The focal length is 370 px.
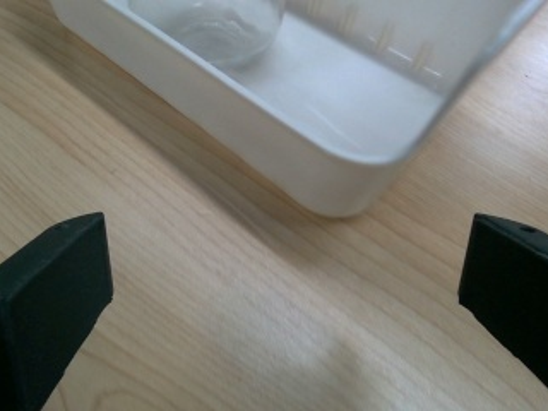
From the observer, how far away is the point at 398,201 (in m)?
0.175

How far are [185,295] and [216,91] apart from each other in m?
0.078

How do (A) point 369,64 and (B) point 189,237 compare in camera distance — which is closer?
(B) point 189,237

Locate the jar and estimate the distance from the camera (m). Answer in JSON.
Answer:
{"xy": [220, 29], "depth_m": 0.223}

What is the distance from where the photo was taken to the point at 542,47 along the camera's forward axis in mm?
256

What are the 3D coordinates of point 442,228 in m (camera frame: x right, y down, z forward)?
(0.074, 0.010, 0.169)

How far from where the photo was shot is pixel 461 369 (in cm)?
13.8

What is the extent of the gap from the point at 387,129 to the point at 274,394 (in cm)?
13.9

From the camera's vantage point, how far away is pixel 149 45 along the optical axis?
15.0cm

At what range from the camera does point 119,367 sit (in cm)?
12.4

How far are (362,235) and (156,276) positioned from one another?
87 millimetres

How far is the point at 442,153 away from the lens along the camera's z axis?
0.635 ft

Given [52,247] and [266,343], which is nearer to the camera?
[52,247]

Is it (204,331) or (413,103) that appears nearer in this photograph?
(204,331)

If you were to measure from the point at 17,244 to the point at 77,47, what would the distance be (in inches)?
5.02

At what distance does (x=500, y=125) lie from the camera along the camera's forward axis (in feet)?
0.688

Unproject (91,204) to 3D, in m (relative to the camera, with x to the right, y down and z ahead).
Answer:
(-0.079, 0.000, 0.155)

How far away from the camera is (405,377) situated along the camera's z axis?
5.28 inches
